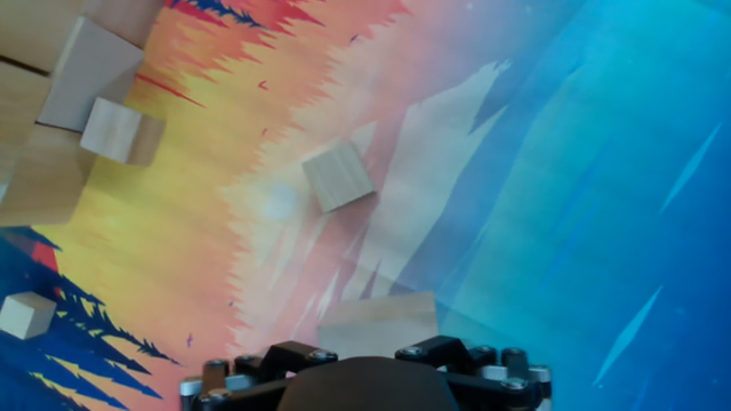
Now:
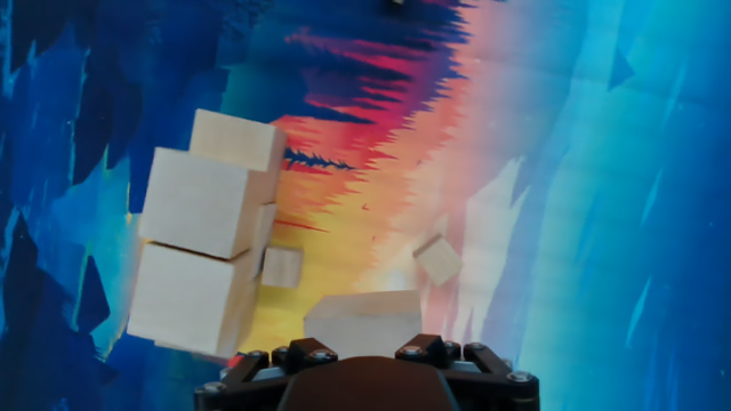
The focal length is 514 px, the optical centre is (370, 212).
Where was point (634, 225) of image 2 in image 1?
[648, 205]
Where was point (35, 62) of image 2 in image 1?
out of view
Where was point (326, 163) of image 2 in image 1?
[223, 10]
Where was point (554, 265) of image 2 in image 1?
[512, 235]
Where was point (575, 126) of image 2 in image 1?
[593, 35]
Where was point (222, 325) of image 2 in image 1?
out of view
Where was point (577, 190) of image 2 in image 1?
[573, 131]
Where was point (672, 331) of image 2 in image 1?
[668, 381]
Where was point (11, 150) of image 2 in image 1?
out of view
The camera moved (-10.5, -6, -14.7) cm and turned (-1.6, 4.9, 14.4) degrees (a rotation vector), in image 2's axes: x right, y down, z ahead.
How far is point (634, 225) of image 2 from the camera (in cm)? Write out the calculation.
Same point in image 1: (648, 205)
Lens distortion: small
Corrected for the turn = (648, 205) rotated by (1.6, -4.9, -14.4) degrees = (583, 130)
Shift in y = 130 - 225 = -95 px
Pixels from centre = 130 - 212 = -82 px
Depth = (focal length * move down - pixels from centre * move ahead) / shift = (514 * (-6) - (-82) * (-14.7)) / (-95) = (-3084 - 1205.4) / (-95) = -4289.4 / (-95) = 45.2 cm
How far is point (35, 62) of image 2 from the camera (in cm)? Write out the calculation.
Same point in image 1: out of view, so can't triangulate
Estimated depth ≈ 43.9 cm
